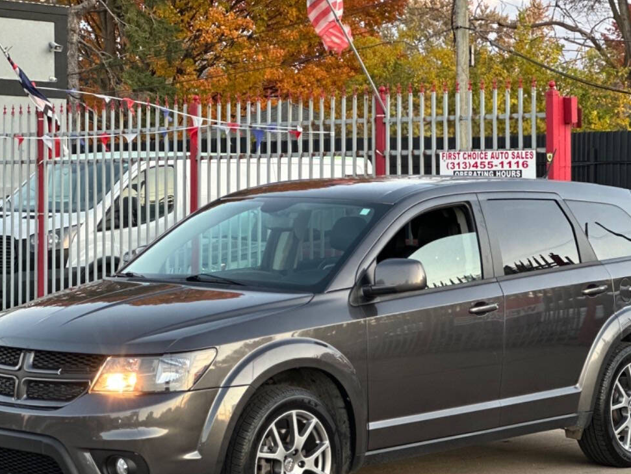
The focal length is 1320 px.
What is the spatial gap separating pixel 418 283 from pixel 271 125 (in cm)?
660

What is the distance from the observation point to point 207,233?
24.6ft

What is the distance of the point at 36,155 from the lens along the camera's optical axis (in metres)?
14.4

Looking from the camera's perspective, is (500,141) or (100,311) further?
(500,141)

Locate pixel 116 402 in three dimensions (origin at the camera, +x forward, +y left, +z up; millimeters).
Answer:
(5755, 868, -723)

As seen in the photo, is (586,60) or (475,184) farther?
(586,60)

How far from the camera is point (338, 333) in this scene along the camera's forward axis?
634 centimetres

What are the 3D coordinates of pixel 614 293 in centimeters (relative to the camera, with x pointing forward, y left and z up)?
(774, -176, -33)

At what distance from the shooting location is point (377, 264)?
21.8 ft

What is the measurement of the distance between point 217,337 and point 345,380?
75 cm

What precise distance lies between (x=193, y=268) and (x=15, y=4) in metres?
23.0

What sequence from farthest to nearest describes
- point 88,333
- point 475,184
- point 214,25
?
point 214,25 → point 475,184 → point 88,333

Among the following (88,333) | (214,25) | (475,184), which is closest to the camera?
(88,333)

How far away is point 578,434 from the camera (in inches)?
303

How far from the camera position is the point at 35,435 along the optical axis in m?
5.85

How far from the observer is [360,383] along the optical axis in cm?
640

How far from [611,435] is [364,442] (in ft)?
6.27

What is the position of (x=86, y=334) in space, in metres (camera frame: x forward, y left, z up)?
(5.97, 1.04, -0.44)

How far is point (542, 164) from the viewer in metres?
12.1

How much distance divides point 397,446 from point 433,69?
37457mm

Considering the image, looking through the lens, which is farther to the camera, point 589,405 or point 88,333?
point 589,405

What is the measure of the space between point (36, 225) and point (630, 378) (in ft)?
26.9

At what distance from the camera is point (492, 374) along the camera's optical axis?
7.03 meters
